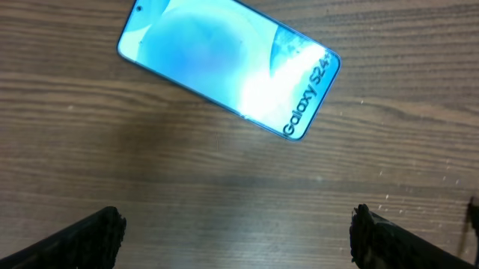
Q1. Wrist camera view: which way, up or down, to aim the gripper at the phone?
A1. up

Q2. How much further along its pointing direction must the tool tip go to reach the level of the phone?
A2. 11.9 cm

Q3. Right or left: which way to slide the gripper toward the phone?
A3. left

